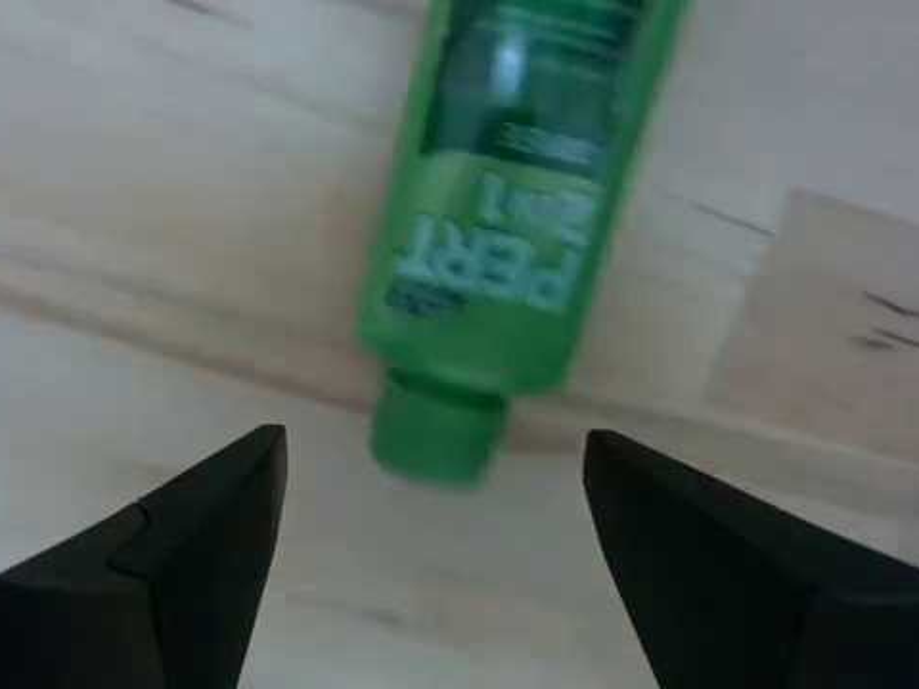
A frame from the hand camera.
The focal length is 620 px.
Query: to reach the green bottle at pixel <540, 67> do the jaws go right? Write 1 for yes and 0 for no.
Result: 1
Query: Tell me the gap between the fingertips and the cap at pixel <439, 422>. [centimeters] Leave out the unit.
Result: 0.9
